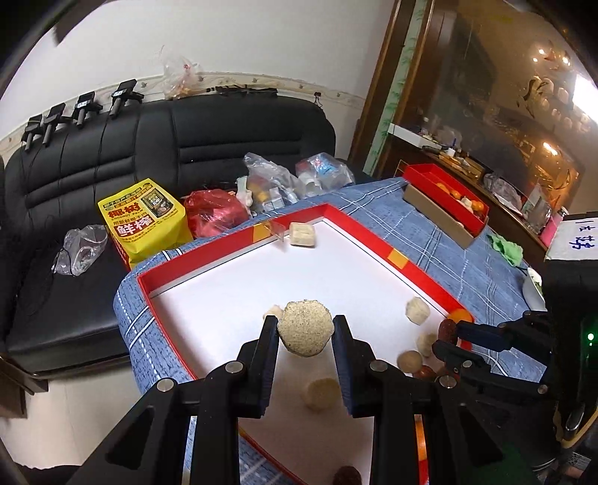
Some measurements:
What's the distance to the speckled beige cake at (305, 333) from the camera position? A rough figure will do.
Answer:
Looks like 108 millimetres.
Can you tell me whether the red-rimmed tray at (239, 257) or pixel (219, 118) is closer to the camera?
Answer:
The red-rimmed tray at (239, 257), by the look of it.
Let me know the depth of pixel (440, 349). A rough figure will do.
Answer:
About 149 millimetres from the camera.
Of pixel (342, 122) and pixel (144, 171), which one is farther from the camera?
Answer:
Probably pixel (342, 122).
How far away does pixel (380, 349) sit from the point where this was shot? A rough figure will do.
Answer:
Pixel (380, 349) sits about 195 millimetres away.
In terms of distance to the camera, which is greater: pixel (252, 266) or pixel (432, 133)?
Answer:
Pixel (432, 133) is farther.
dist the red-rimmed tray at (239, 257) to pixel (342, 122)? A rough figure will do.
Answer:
The distance is about 1547 millimetres.
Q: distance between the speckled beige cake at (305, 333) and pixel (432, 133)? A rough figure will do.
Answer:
~1395 millimetres
